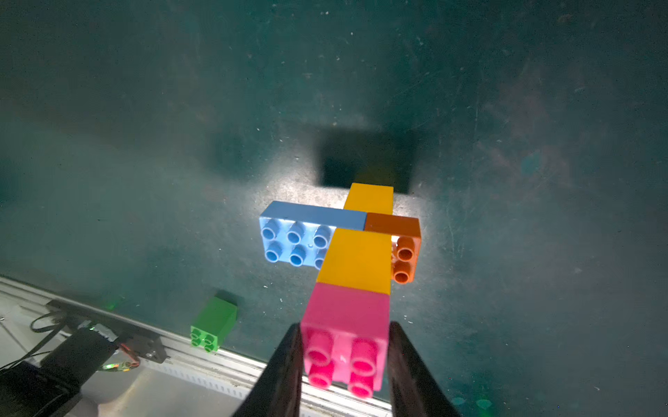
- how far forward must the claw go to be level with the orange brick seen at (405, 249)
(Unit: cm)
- Estimated 4.6 cm.
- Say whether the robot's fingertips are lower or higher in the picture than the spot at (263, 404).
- The robot's fingertips are higher in the picture.
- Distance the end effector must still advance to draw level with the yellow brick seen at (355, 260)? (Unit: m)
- 0.028 m or so.
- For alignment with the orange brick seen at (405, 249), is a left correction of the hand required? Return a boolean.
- False
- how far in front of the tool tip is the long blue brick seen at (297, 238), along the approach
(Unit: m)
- 0.056 m ahead.
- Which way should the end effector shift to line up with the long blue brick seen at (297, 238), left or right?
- Left, no doubt.
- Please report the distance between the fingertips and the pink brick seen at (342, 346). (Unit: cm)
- Estimated at 0.8 cm.
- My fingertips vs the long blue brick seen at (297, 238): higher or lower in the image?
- In the image, the fingertips appear lower than the long blue brick seen at (297, 238).
